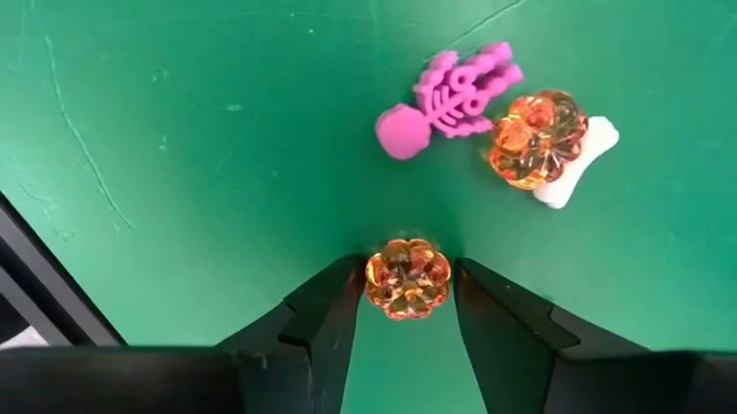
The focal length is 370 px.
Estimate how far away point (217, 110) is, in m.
0.082
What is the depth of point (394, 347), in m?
0.105
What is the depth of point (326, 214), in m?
0.091
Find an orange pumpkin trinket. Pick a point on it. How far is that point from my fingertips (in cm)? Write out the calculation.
Where the fingertips would meet: at (409, 270), depth ≈ 10.9 cm
Orange pumpkin trinket: at (405, 280), depth ≈ 9.3 cm
Ahead = object depth - fingertip depth = 9.3 - 10.9 = -1.6 cm
Right of the fingertips ≈ -0.3 cm
Down from the fingertips ≈ 0.0 cm
Distance = sqrt(ahead^2 + right^2 + down^2) = sqrt((-1.6)^2 + (-0.3)^2 + 0.0^2) = 1.6 cm
